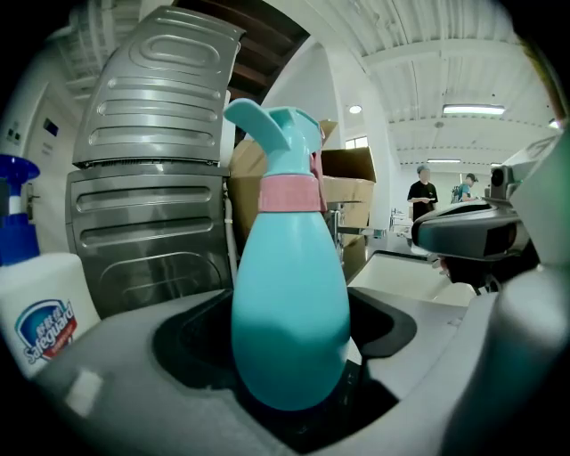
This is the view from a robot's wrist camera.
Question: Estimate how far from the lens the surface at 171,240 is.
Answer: About 31 cm.

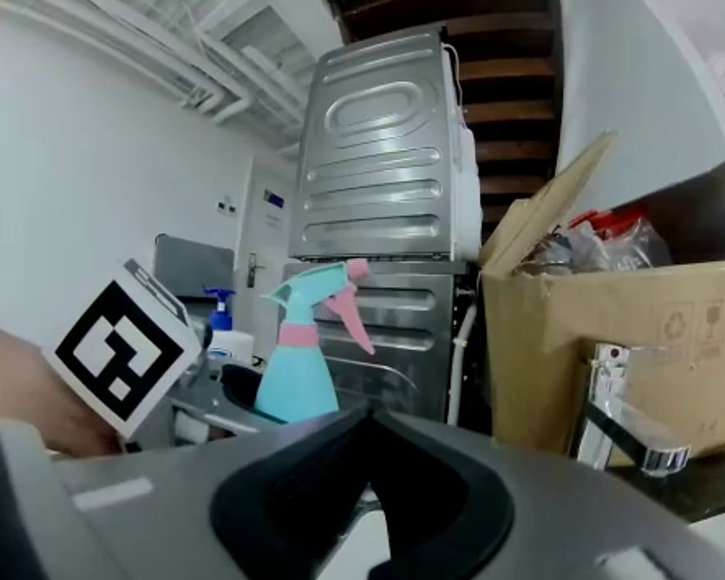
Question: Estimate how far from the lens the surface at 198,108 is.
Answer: About 154 cm.

